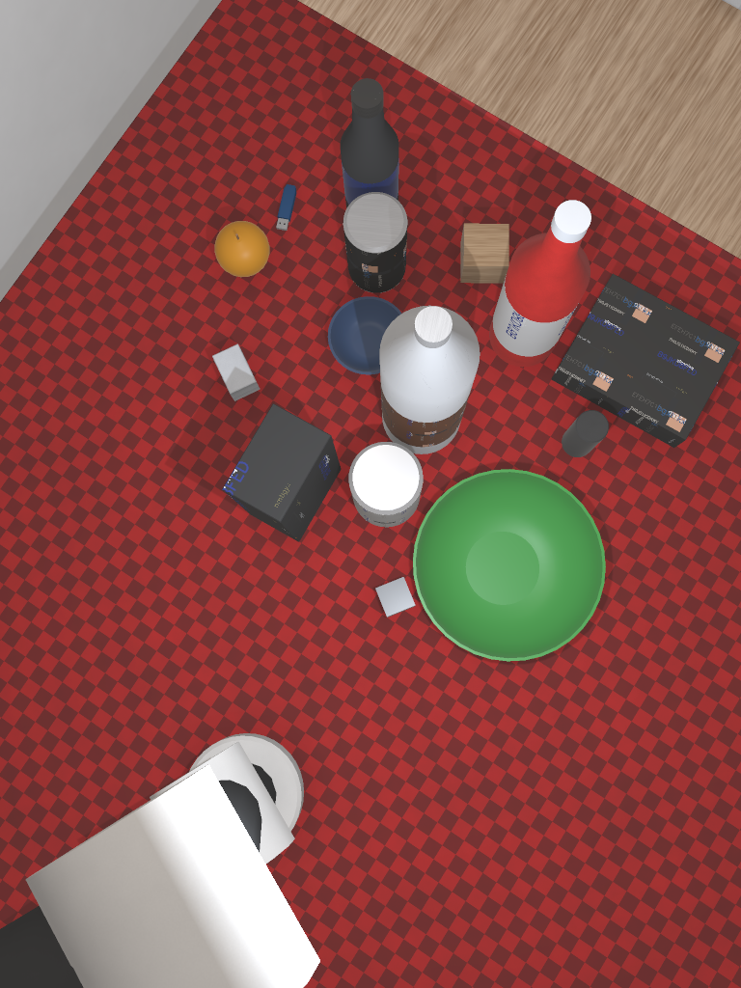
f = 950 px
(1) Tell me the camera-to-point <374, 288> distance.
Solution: roughly 107.0 centimetres
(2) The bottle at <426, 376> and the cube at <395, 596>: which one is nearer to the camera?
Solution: the bottle
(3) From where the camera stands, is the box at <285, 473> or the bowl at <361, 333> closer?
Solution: the box
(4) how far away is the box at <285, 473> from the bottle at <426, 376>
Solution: roughly 16.6 centimetres
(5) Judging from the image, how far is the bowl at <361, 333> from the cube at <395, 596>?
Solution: roughly 30.1 centimetres
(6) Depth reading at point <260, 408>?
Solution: roughly 106.9 centimetres
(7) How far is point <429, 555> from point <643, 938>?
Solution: roughly 44.7 centimetres
